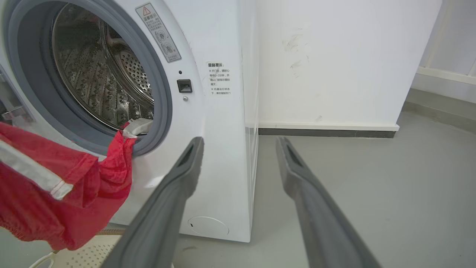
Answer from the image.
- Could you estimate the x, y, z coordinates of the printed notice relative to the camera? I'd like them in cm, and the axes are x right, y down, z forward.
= [-2.6, -8.7, 26.3]
